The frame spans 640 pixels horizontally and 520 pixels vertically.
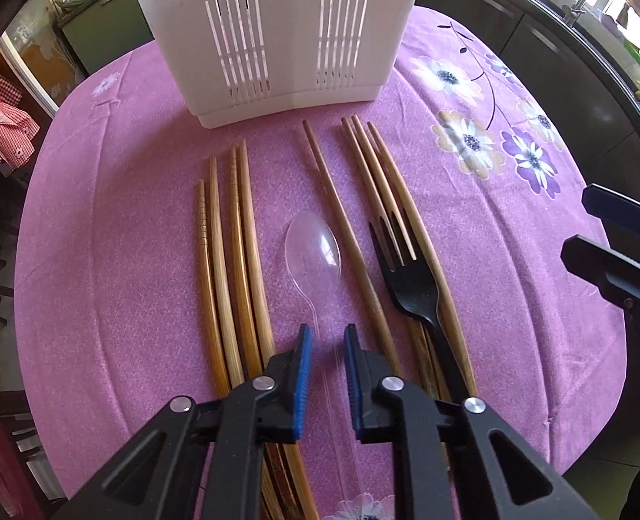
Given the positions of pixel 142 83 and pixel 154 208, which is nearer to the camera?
pixel 154 208

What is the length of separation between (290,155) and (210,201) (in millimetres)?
55

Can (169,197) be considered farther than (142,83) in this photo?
No

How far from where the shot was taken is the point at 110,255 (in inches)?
5.31

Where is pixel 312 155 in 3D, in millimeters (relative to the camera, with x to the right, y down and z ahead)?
(-5, -64, 154)

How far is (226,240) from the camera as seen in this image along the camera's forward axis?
139 millimetres

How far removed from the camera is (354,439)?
11.5 cm

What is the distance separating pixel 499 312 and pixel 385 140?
130 millimetres

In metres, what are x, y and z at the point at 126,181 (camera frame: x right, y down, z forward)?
(-0.138, -0.057, 0.148)

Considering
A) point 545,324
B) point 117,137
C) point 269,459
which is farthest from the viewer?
point 117,137

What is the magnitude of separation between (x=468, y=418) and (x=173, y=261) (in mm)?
153

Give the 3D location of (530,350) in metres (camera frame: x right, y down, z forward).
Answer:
(0.137, 0.058, 0.127)

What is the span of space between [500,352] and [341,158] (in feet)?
0.50

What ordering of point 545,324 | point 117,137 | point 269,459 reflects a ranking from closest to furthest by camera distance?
point 269,459 → point 545,324 → point 117,137

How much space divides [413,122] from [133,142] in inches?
8.35

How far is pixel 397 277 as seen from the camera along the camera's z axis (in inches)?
5.10

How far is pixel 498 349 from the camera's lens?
12.7 cm

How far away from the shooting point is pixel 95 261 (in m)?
0.13

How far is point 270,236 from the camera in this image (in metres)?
0.14

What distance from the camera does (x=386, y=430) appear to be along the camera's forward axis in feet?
0.21

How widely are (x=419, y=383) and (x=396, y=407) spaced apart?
0.07 meters

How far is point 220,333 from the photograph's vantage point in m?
0.13

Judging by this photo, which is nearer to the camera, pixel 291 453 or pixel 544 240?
pixel 291 453
